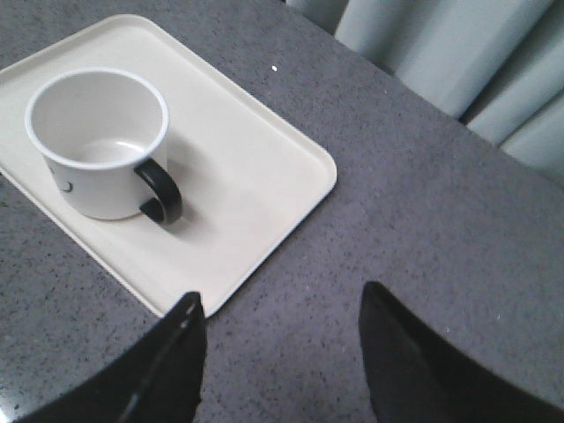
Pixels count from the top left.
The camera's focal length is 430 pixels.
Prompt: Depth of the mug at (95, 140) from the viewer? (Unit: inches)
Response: Around 15.0 in.

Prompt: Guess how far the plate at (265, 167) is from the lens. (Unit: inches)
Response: 16.3 in.

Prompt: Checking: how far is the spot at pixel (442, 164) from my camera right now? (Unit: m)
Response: Roughly 0.462 m from the viewpoint.

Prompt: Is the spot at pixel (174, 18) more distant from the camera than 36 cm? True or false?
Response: True.

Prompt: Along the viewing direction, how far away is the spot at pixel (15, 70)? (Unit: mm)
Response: The spot at pixel (15, 70) sits about 408 mm away.

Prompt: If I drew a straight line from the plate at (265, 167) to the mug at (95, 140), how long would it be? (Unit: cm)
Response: 15.3 cm or so.

